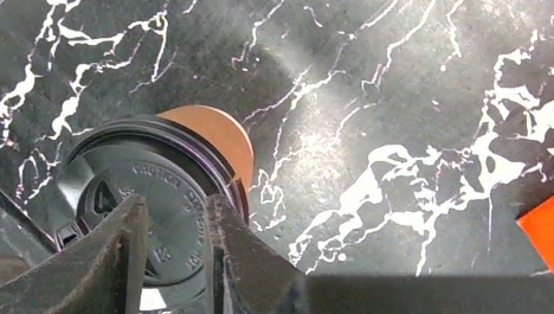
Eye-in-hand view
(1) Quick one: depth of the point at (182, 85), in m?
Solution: The camera is 0.295 m from the point at (182, 85).
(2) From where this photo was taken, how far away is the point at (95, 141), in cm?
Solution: Roughly 20.8 cm.
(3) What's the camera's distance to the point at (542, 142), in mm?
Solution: Maybe 276 mm.
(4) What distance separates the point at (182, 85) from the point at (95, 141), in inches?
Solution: It comes to 3.8 in.
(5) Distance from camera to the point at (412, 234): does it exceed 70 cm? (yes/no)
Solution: No.
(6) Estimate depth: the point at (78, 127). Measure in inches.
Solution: About 12.4 in from the camera.
